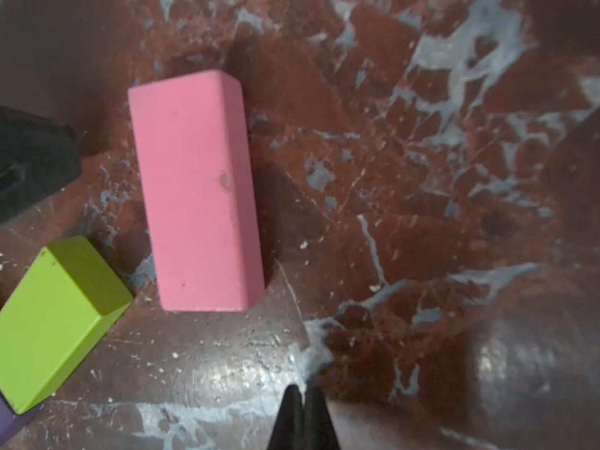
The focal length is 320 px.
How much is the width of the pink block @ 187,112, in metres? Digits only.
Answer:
0.031
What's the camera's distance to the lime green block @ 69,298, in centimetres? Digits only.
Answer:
10.7
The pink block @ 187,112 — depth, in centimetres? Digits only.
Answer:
8.6
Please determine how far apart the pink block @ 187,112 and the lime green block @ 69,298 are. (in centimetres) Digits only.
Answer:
7.2
